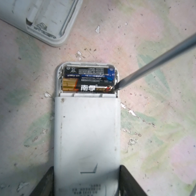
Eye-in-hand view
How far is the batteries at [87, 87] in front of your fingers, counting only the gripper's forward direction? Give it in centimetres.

around 2.6 cm

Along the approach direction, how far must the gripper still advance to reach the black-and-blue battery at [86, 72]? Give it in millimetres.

around 32 mm

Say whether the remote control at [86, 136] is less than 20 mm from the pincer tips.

no

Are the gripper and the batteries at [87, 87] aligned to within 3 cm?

no

